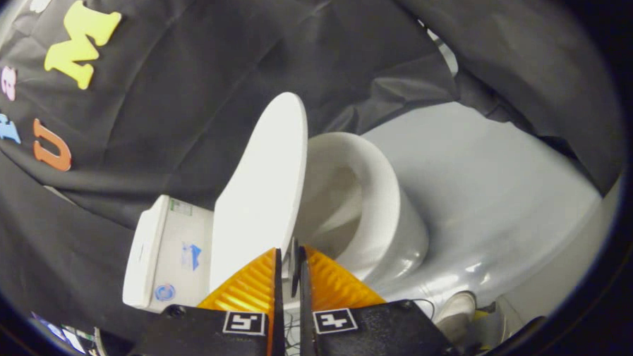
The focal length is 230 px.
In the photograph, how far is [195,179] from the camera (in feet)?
3.45

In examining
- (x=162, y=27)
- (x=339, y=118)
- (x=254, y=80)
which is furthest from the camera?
(x=339, y=118)

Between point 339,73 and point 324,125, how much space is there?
0.29 m

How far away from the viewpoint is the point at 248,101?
814 millimetres

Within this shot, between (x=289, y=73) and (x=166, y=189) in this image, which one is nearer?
(x=289, y=73)

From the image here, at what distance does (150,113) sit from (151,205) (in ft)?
2.35

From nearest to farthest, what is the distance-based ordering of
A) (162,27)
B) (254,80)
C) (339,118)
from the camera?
(162,27), (254,80), (339,118)

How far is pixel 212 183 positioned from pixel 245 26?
0.89 meters

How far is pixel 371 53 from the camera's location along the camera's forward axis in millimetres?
698

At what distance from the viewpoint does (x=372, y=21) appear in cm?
55.4

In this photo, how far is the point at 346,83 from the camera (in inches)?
33.11

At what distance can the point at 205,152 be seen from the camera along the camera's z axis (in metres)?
0.94

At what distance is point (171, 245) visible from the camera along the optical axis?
454 millimetres

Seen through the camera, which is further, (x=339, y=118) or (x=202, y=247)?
(x=339, y=118)

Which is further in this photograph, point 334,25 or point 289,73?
point 289,73

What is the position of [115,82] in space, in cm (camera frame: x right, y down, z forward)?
(-75.2, -40.0, 52.2)

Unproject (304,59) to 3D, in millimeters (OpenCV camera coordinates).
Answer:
(-33, -497, 730)

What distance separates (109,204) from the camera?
3.104ft

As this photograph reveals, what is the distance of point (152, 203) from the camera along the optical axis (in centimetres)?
108.3

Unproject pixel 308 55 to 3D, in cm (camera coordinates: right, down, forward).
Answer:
(-1.9, -51.1, 71.7)

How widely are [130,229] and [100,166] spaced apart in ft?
1.76

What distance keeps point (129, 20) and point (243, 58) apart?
492 mm

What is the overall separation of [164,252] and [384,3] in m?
0.99
